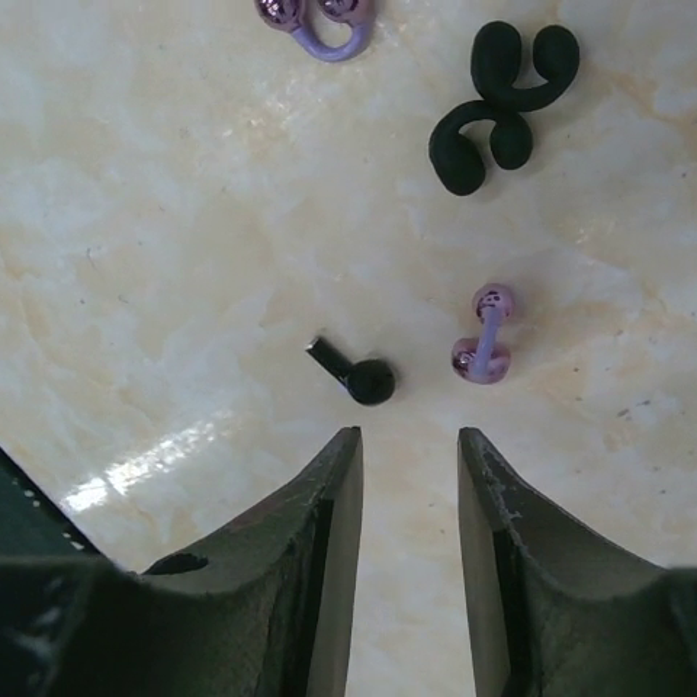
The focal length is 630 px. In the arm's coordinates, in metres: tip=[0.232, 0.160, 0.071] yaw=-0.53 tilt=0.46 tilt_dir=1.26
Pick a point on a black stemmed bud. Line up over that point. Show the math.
Black stemmed bud: at (356, 373)
Spot straight below the gripper: (433, 342)
Error right in the image ≈ -0.025 m
Error up in the image ≈ -0.009 m
Image right, in the arm's axes = (cos(yaw), sin(yaw)) = (cos(-0.53), sin(-0.53)) = (0.863, -0.506)
Image up, in the arm's axes = (-sin(yaw), cos(yaw)) = (0.506, 0.863)
Move = error right × image right + error up × image up = -0.025 × (0.863, -0.506) + (-0.009) × (0.506, 0.863) = (-0.026, 0.005) m
Goal = tip + move = (0.232, 0.160) + (-0.026, 0.005) = (0.206, 0.165) m
Length of the move = √((-0.026)² + 0.005²) = 0.026 m
Lined up before moving (within 0.02 m)? 0.026 ≥ 0.02, so no
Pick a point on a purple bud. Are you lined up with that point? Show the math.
Purple bud: at (485, 334)
Spot straight below the gripper: (433, 342)
Error right in the image ≈ 0.016 m
Error up in the image ≈ 0.012 m
Image right, in the arm's axes = (cos(yaw), sin(yaw)) = (cos(-0.53), sin(-0.53)) = (0.863, -0.506)
Image up, in the arm's axes = (-sin(yaw), cos(yaw)) = (0.506, 0.863)
Move = error right × image right + error up × image up = 0.016 × (0.863, -0.506) + 0.012 × (0.506, 0.863) = (0.020, 0.002) m
Goal = tip + move = (0.232, 0.160) + (0.020, 0.002) = (0.252, 0.162) m
Length of the move = √(0.020² + 0.002²) = 0.02010 m
Lined up (within 0.02 m)? 0.02010 ≥ 0.02, so no
